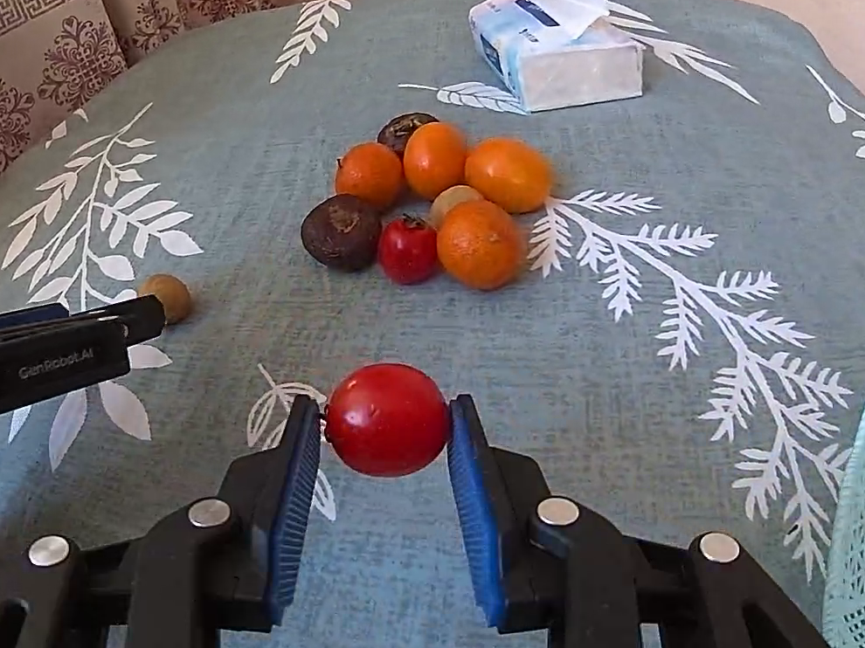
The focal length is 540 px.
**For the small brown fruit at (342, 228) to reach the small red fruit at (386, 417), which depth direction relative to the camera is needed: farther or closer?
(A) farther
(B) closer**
(B) closer

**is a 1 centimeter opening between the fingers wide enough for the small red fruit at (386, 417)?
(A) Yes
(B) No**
(B) No

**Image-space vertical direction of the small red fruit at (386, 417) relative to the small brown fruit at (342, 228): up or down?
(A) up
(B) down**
(B) down

